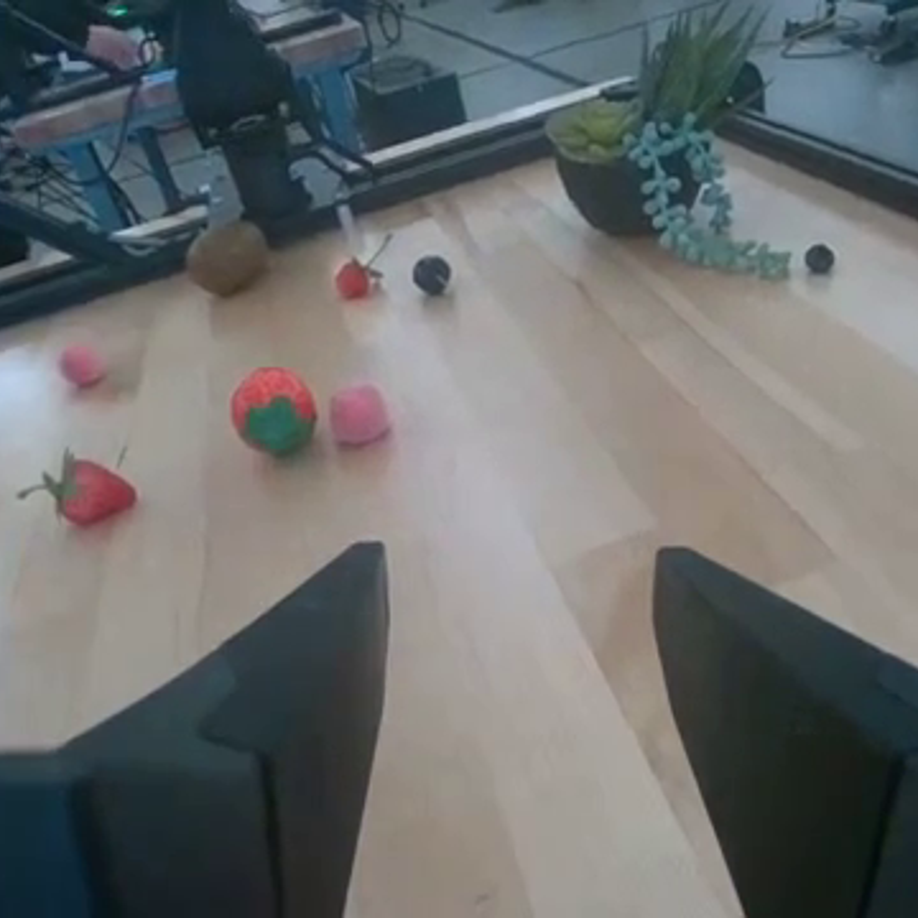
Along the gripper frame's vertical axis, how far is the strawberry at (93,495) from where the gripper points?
10.5 centimetres down

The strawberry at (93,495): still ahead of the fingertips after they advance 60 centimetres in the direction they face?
no

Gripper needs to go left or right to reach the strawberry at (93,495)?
left

